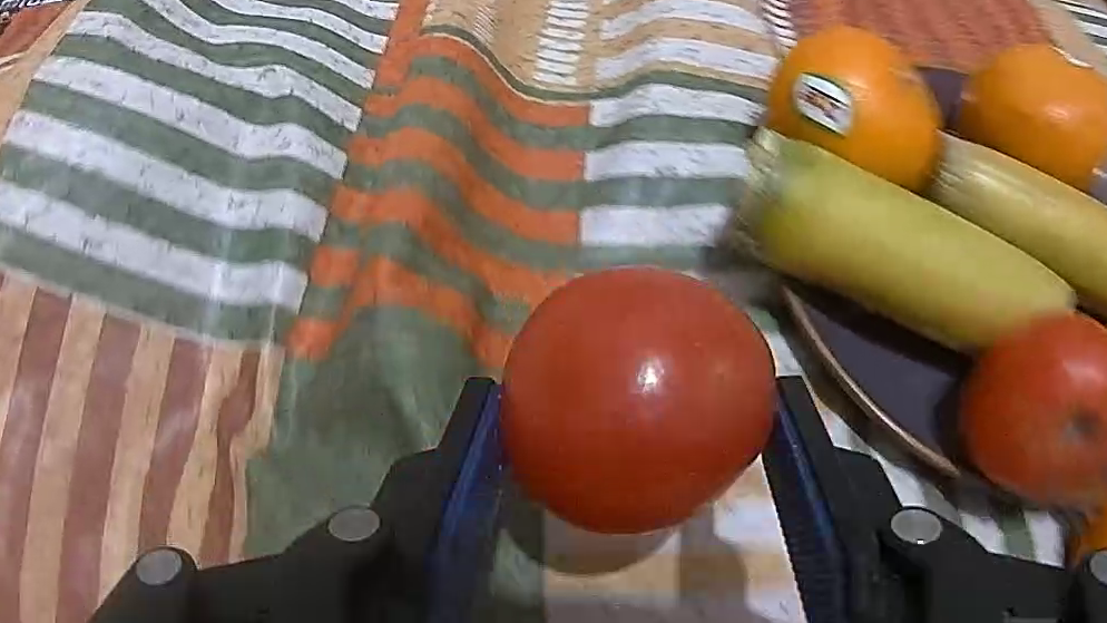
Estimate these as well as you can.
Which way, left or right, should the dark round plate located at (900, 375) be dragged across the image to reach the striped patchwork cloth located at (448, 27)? Left.
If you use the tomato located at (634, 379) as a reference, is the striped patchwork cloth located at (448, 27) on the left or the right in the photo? Left.
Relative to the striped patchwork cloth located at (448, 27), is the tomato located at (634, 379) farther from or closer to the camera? Closer.
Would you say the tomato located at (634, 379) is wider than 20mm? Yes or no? Yes.
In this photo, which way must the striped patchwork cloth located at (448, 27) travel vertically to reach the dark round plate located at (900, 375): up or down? Down.
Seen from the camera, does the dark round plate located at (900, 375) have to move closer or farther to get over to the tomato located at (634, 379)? Closer.
